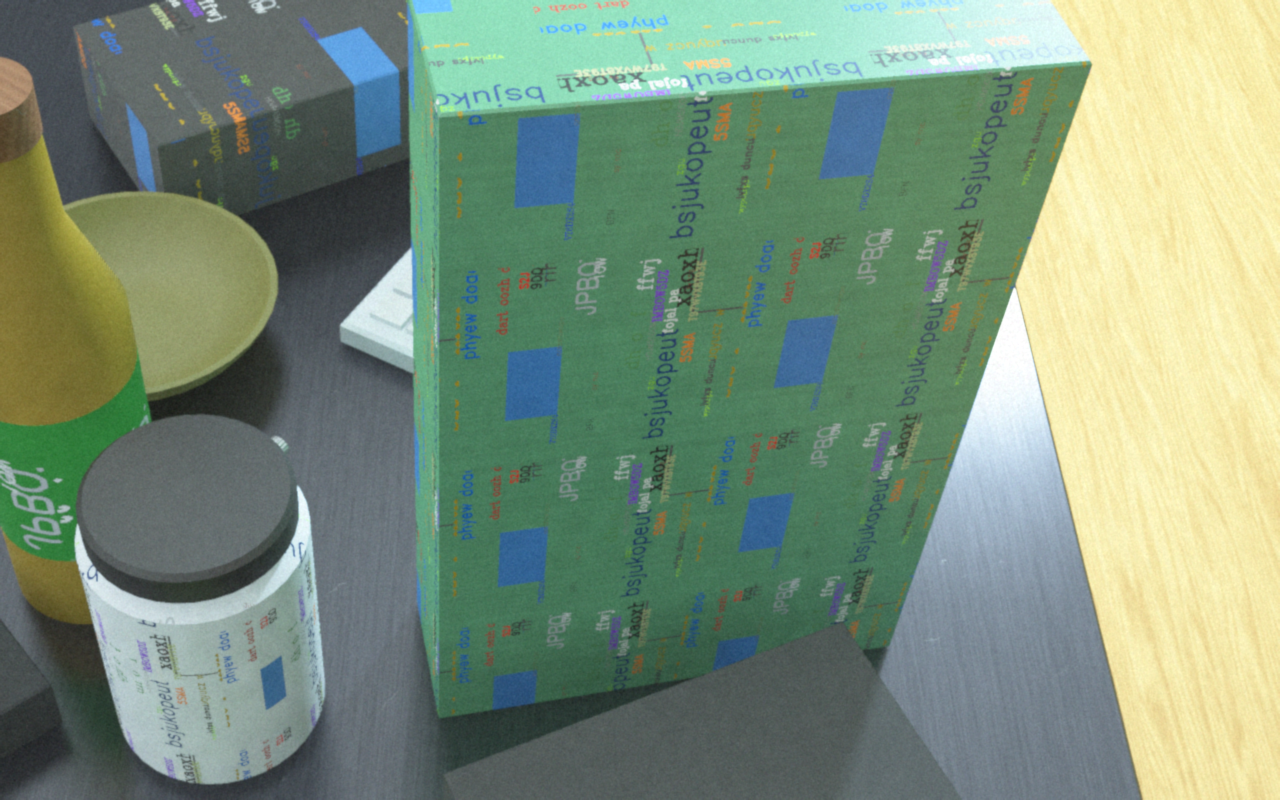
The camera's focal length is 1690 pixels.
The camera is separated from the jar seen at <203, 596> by 52.2 cm.
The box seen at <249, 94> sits 77.8 cm from the camera.
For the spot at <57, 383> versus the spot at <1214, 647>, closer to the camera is the spot at <57, 383>.
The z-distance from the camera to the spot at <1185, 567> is 178.6 cm.
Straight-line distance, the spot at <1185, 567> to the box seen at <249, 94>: 129.9 cm.
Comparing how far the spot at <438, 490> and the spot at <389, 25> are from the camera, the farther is the spot at <389, 25>.
